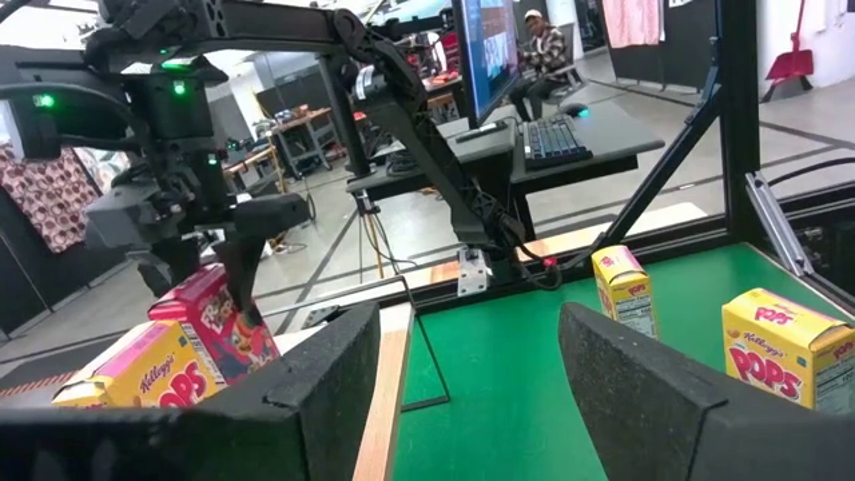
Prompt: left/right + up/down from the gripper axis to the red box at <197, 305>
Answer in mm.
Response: 208 mm to the left, 116 mm down

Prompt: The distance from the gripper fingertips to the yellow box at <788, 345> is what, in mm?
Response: 330 mm

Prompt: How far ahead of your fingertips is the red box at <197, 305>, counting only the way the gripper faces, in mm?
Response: 225 mm

